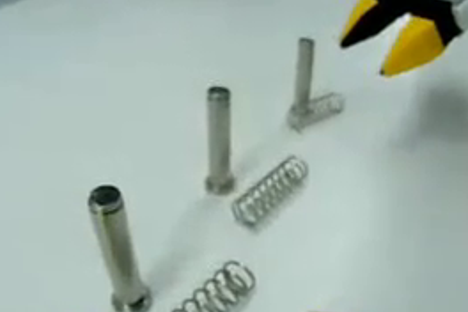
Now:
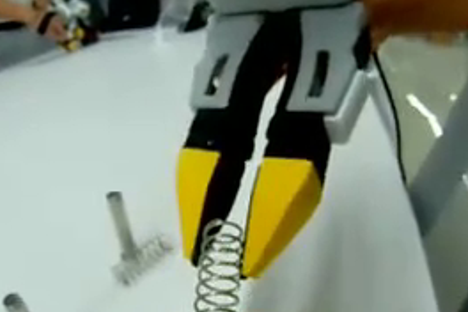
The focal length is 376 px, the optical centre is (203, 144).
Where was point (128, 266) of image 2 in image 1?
[298, 119]
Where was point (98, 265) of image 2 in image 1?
[264, 115]
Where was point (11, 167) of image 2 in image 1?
[152, 37]
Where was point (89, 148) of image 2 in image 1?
[236, 33]
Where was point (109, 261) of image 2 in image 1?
[275, 114]
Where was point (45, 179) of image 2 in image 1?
[192, 49]
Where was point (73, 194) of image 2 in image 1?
[226, 61]
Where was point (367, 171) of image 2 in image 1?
out of view
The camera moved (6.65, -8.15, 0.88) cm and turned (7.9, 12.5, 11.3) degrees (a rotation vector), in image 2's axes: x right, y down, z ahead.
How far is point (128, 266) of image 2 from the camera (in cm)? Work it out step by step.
In image 1: (298, 119)
Lens distortion: too large to triangulate
Depth by eye ≈ 27.3 cm
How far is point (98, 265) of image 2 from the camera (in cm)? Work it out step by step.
In image 1: (264, 115)
Lens distortion: too large to triangulate
Depth by eye ≈ 28.0 cm
